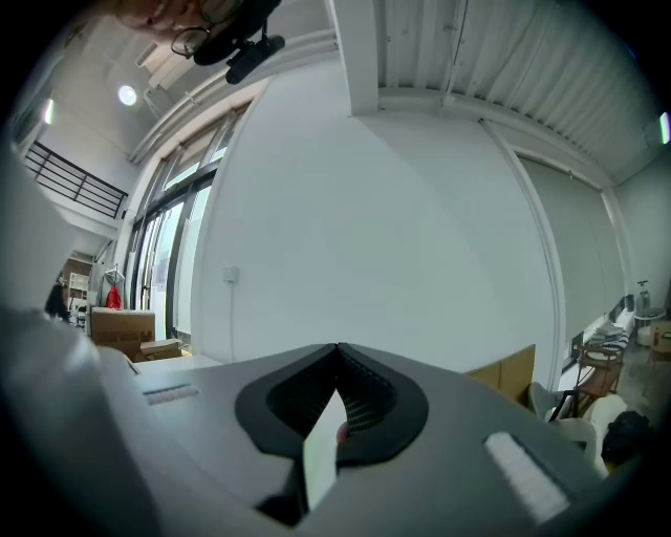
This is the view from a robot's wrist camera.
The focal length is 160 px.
Input: depth of the spot at pixel column 401, row 169
In m, please. Number only.
Output: 0.751
Input: Measure how far the spot at pixel column 372, row 171 and the spot at pixel column 253, row 292 are from each other. In m, please. Number only.
Output: 0.904
Input: Answer this for the image: the spot at pixel column 253, row 292 closer to the camera than the spot at pixel column 435, row 324? True or false?
Output: false
Input: Which object has the greater depth, the spot at pixel column 475, row 264 or the spot at pixel column 383, row 130?
Output: spot at pixel column 383, row 130
Input: Give an estimate of the distance between the spot at pixel column 383, row 130 and the spot at pixel column 435, row 324. In m, please. Number only.
Output: 1.164
Input: distance camera the spot at pixel column 372, row 171
In m, please. Number only.
Output: 0.774
Input: Distance of the spot at pixel column 329, row 255 from the lens, in m? Number only.
Output: 0.727
